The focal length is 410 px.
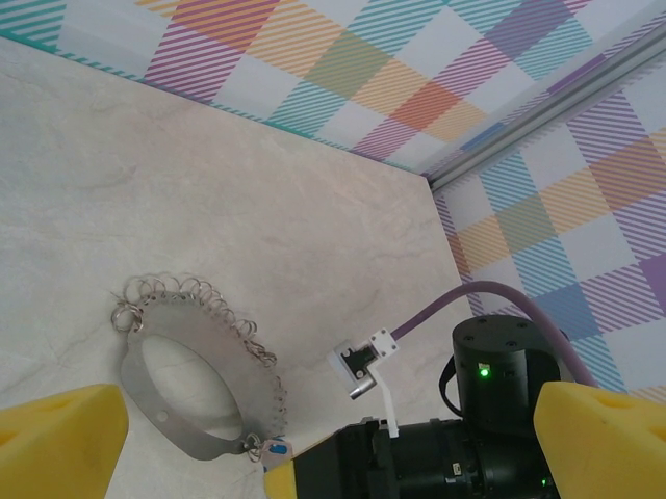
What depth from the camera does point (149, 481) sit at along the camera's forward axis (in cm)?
31.3

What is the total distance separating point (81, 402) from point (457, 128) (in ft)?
2.480

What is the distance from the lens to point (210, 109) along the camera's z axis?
20.54 inches

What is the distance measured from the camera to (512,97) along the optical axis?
2.248 feet

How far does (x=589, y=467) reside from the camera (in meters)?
0.077

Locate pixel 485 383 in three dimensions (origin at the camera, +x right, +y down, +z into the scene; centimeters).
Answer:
(10.0, 8.3, 25.6)

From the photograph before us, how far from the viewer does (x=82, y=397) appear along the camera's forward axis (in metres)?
0.083

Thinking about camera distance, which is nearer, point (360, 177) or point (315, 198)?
point (315, 198)

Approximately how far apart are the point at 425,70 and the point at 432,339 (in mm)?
397

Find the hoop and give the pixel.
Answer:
(141, 378)

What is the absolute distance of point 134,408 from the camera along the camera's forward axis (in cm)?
32.8

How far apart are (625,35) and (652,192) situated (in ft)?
0.783

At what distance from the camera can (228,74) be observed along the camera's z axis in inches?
19.91

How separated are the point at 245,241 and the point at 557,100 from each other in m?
0.593

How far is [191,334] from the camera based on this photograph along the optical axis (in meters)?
0.384

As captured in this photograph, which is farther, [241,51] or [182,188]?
[241,51]

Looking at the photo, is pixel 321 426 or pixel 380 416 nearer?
pixel 321 426

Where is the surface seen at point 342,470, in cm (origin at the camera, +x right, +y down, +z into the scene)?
(1.1, 15.4, 28.4)
